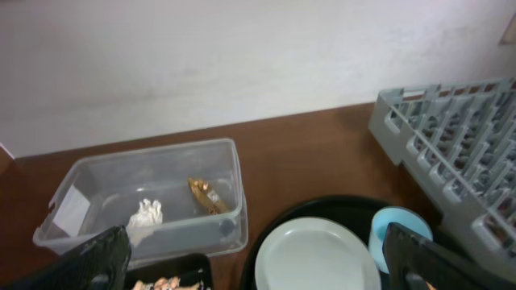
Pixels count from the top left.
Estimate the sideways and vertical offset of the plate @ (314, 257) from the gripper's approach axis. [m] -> 0.094 right, 0.287 down
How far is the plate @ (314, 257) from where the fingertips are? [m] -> 0.384
